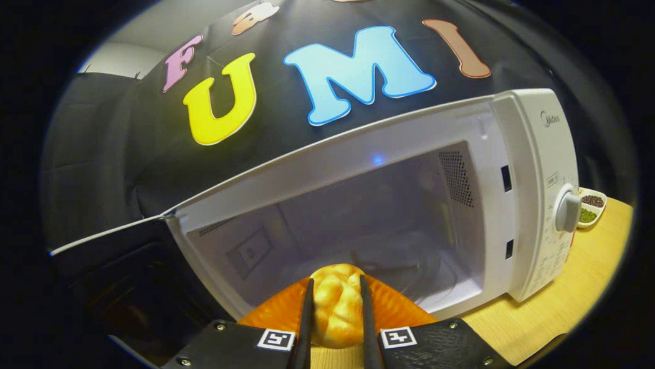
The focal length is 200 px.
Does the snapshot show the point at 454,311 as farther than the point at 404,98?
No

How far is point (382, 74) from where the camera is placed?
0.434m

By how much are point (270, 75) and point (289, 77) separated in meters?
0.063

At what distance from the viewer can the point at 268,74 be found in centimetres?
50.1

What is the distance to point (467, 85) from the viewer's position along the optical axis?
0.392m

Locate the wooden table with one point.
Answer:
(562, 302)

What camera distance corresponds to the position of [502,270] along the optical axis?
128 mm

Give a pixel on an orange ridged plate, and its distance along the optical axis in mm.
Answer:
[394,305], 86 mm

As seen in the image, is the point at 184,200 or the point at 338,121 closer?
the point at 338,121

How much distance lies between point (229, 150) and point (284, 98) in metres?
0.228

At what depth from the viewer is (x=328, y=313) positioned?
0.307 ft

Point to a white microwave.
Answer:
[531, 171]

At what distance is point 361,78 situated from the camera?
447 millimetres

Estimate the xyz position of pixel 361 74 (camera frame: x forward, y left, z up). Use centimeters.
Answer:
(44.5, -8.2, 32.3)

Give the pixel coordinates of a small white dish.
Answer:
(591, 208)

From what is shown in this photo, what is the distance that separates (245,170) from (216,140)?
6.14 inches

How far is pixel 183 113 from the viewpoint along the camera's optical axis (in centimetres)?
56.8

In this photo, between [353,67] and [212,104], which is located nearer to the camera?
[353,67]

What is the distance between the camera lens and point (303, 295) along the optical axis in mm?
105

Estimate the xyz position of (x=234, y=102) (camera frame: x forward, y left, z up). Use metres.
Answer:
(0.530, 0.286, 0.291)

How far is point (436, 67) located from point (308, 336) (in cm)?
62.8
